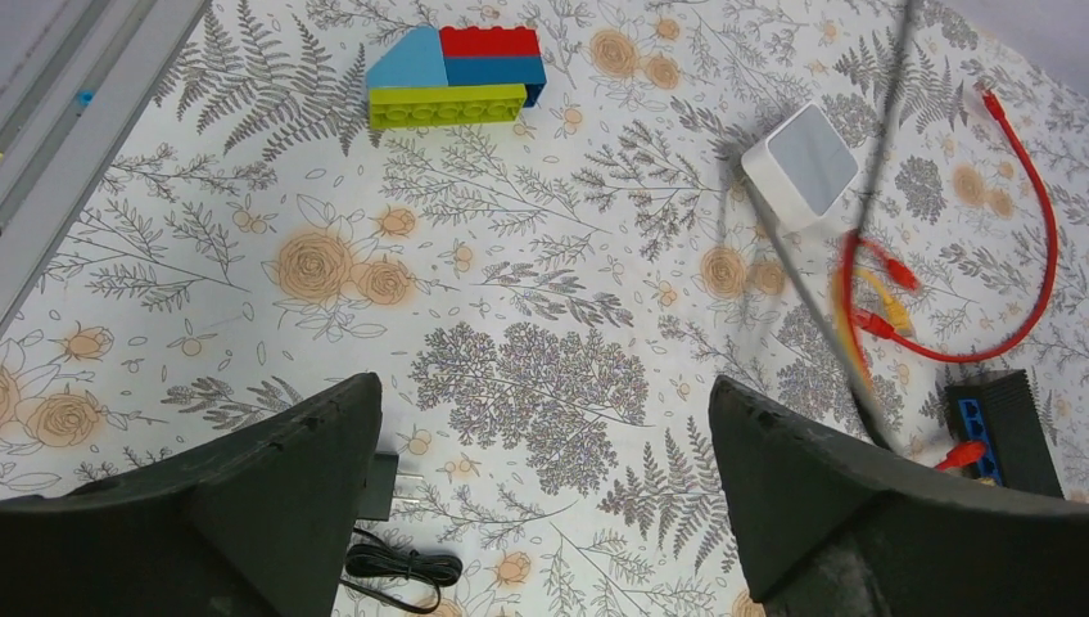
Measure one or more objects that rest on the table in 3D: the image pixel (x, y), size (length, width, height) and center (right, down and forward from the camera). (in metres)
white square box: [804, 166], [0.090, 0.079, 0.041], [0.194, -0.103, 0.419] m

